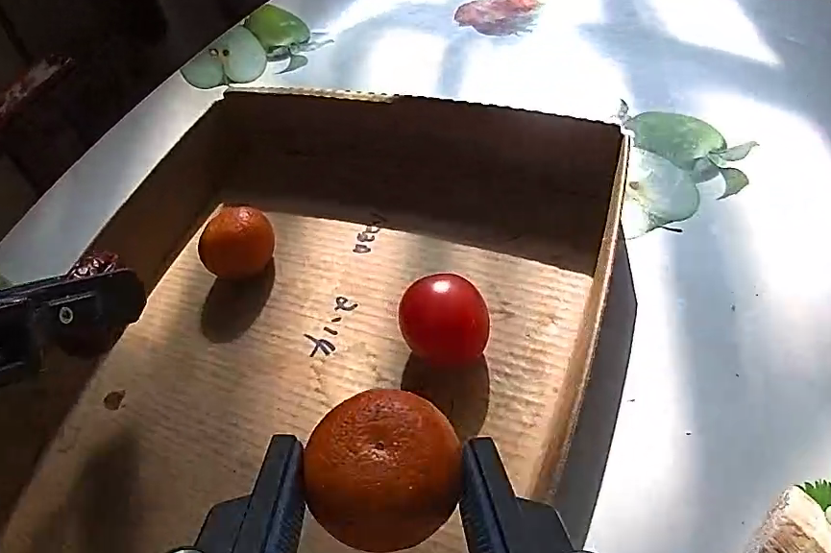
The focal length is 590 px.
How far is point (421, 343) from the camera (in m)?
0.19
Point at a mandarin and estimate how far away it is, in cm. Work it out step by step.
Location: (382, 457)
Edges: (303, 470), (460, 470)
Span in the image = 460 - 303 = 157 px
Actual span ~ 3.0 cm
Depth = focal length * actual span / span in the image = 590 * 3.0 / 157 = 11.3 cm
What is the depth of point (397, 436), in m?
0.11
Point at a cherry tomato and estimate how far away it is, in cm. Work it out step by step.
Location: (441, 314)
Edges: (444, 274), (444, 366)
Span in the image = 366 - 274 = 92 px
Actual span ~ 2.9 cm
Depth = focal length * actual span / span in the image = 590 * 2.9 / 92 = 18.6 cm
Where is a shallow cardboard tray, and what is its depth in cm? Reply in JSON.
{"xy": [88, 469], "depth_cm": 21.0}
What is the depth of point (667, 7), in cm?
30.9
